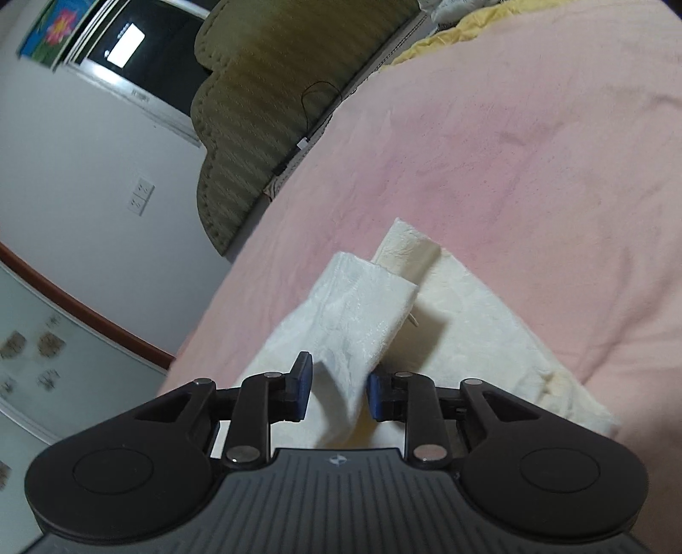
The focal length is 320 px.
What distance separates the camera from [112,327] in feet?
5.114

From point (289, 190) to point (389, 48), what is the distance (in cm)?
109.1

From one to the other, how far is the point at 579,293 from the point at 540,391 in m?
0.042

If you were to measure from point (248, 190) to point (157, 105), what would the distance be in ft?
2.295

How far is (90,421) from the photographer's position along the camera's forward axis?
3.381 ft

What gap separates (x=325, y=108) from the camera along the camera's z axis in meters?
1.356

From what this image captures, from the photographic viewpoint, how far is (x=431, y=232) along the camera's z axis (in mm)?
204

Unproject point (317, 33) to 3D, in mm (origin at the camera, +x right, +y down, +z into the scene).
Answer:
(-109, -1217, 1173)

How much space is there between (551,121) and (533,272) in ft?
0.369

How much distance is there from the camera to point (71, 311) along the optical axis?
1.422 m

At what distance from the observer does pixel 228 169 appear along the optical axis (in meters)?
1.392

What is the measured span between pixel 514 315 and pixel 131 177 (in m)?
1.756

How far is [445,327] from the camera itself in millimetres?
156

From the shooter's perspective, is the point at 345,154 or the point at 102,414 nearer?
the point at 345,154

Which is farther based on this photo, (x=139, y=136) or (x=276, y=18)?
(x=139, y=136)

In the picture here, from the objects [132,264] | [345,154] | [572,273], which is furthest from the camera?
[132,264]

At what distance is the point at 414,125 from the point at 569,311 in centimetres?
29.2

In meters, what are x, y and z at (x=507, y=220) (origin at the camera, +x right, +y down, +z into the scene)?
(0.090, -0.036, 0.153)

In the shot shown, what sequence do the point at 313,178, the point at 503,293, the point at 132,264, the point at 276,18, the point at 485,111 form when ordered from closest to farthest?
the point at 503,293, the point at 485,111, the point at 313,178, the point at 276,18, the point at 132,264

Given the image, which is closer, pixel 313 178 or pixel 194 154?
pixel 313 178

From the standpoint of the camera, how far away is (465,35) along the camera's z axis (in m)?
0.362

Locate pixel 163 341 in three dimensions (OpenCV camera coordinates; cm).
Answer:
(-107.5, 33.2, 171.8)

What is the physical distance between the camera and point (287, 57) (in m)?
1.205
